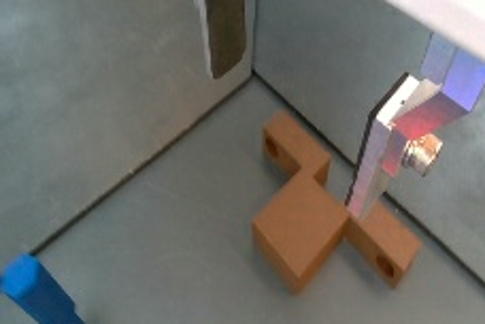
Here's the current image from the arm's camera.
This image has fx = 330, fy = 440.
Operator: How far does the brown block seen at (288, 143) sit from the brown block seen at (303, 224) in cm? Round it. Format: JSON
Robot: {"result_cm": 8}
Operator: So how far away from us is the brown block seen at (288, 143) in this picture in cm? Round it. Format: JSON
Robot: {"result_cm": 35}
